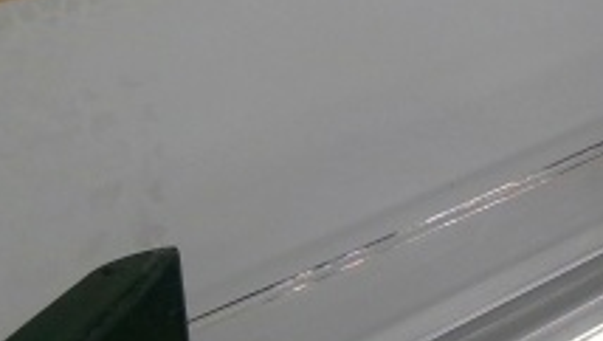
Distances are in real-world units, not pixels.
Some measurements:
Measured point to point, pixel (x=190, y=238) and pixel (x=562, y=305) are 6 in apart.
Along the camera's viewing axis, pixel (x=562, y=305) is 8 in out.
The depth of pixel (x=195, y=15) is 14 in.
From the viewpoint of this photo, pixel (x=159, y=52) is 13 in away.
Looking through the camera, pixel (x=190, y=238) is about 10 in away.
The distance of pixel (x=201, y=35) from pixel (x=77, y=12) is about 3 in.
